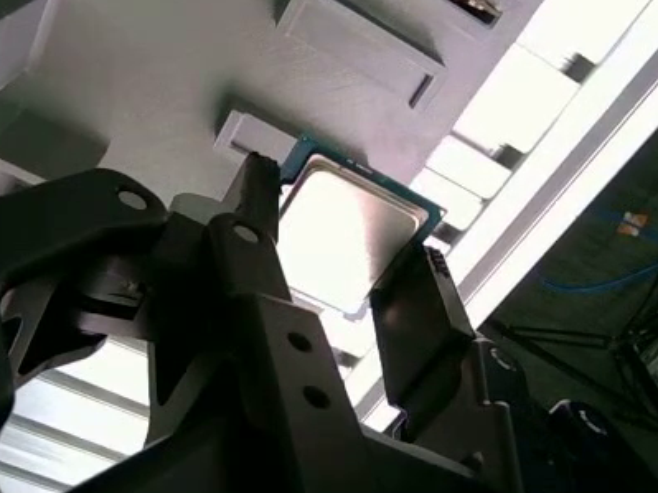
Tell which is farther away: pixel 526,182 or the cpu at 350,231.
Pixel 526,182.
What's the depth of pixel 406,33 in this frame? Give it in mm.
227 mm.
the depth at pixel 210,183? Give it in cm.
25.4 cm.
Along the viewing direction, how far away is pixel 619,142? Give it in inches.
10.2 in.
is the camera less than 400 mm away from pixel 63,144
Yes.
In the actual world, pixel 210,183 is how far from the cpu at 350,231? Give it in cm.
11.8 cm.
